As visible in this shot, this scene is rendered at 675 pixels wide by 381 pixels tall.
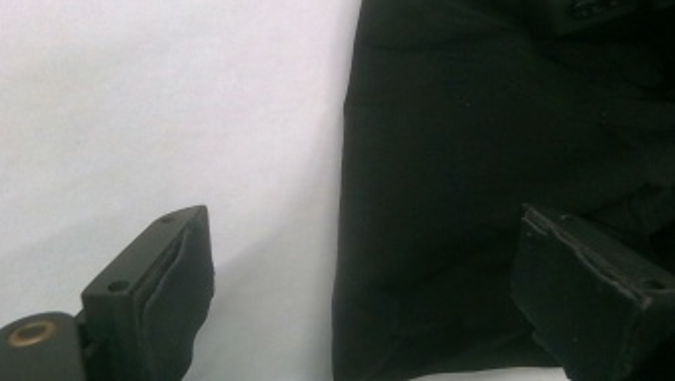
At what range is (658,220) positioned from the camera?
0.633ft

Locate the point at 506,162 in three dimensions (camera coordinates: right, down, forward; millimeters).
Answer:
(70, -12, 185)

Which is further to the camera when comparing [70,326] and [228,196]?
[228,196]

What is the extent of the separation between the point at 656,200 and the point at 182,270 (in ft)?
0.680

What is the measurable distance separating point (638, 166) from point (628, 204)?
2.0cm

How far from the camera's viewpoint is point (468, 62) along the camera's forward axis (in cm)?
20.1

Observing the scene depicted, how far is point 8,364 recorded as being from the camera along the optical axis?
0.178 ft

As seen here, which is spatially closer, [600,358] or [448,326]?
[600,358]

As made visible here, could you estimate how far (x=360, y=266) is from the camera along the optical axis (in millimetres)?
139

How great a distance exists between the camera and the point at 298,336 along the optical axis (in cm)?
12.4

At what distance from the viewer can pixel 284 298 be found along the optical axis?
0.419 ft

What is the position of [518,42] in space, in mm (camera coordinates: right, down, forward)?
(86, -71, 213)

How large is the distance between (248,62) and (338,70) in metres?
0.034

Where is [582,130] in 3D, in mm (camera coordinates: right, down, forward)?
(111, -27, 201)

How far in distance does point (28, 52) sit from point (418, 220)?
5.63 inches

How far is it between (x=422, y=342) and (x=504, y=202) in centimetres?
7.2

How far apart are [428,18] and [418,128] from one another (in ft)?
0.183

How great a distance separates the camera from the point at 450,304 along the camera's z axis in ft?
0.487

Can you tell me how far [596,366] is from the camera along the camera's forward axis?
0.074 m

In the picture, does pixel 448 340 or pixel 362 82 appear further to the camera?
pixel 362 82

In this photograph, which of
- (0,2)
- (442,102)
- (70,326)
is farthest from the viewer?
(442,102)

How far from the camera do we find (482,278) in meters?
0.155

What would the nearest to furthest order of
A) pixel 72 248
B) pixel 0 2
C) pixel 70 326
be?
pixel 70 326
pixel 72 248
pixel 0 2
